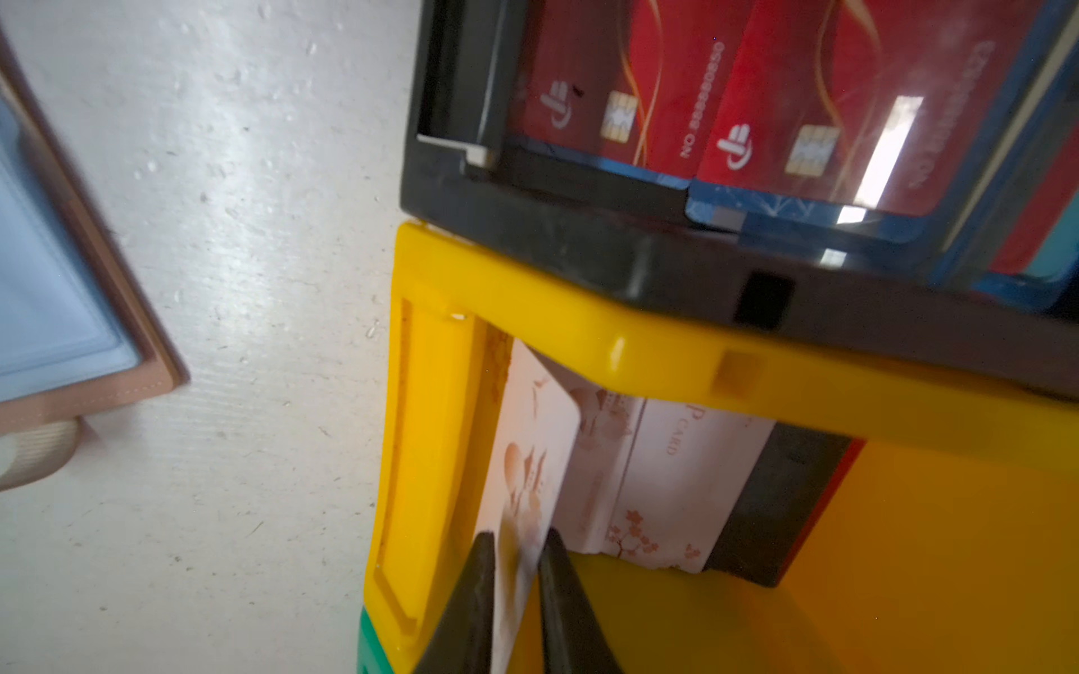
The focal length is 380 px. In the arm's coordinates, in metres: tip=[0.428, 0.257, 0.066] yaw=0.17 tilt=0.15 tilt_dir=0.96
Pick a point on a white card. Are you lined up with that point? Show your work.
White card: at (527, 462)
Where the gripper would land: (509, 424)
Offset right in the image: about 0.001 m
Offset up in the image: about 0.027 m, ignoring height (the point only appears below the landing spot because of the viewpoint)
Image right, in the arm's axes = (cos(yaw), sin(yaw)) = (cos(0.17), sin(0.17)) = (0.986, 0.169)
Image up, in the arm's axes = (-sin(yaw), cos(yaw)) = (-0.169, 0.986)
Move = offset right * image right + offset up * image up = 0.001 * (0.986, 0.169) + 0.027 * (-0.169, 0.986) = (-0.004, 0.027) m
Goal = tip + move = (0.428, 0.257) + (-0.004, 0.027) = (0.424, 0.284) m
Distance to move = sqrt((-0.004)^2 + 0.027^2) = 0.027 m
Lined up (within 0.02 m)? 0.027 >= 0.02, so no
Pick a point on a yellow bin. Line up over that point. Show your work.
Yellow bin: at (584, 350)
Where the gripper would land: (509, 424)
Offset right in the image: about 0.006 m
Offset up in the image: about 0.062 m
Image right, in the arm's axes = (cos(yaw), sin(yaw)) = (cos(0.17), sin(0.17)) = (0.986, 0.169)
Image up, in the arm's axes = (-sin(yaw), cos(yaw)) = (-0.169, 0.986)
Move = offset right * image right + offset up * image up = 0.006 * (0.986, 0.169) + 0.062 * (-0.169, 0.986) = (-0.005, 0.062) m
Goal = tip + move = (0.428, 0.257) + (-0.005, 0.062) = (0.423, 0.319) m
Distance to move = sqrt((-0.005)^2 + 0.062^2) = 0.062 m
Lined up before moving (within 0.02 m)? 0.062 >= 0.02, so no
